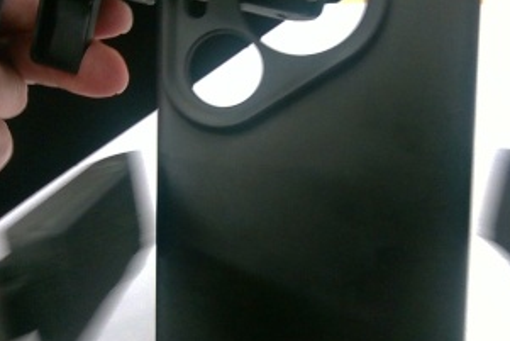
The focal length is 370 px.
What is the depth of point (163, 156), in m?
0.090
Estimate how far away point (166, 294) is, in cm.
9.3
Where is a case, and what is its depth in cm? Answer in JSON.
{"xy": [314, 224], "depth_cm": 8.4}
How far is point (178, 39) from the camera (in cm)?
8.7
